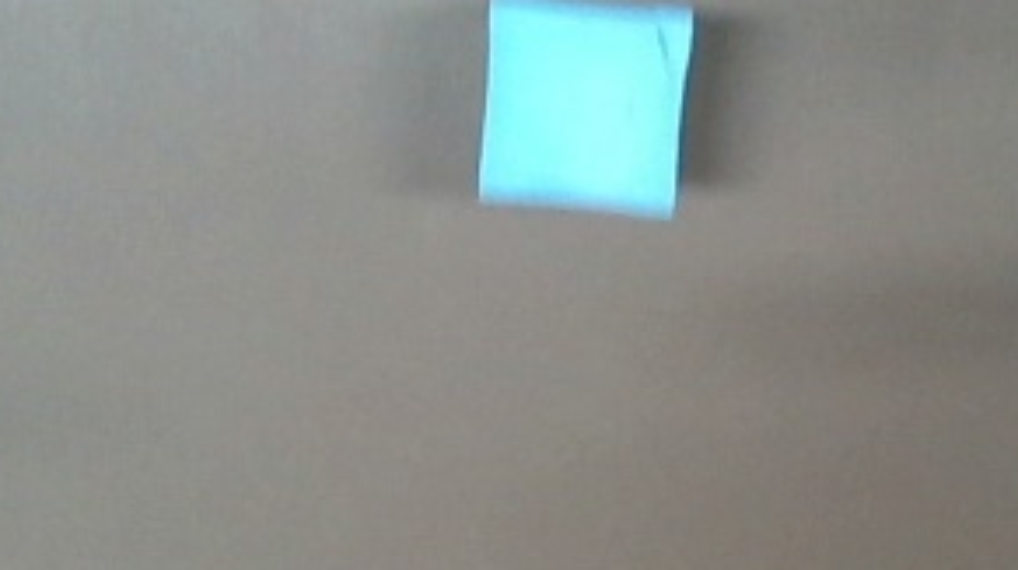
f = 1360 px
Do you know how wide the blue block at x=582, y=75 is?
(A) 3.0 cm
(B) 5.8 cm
B

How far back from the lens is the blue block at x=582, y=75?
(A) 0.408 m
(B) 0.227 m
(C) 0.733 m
A

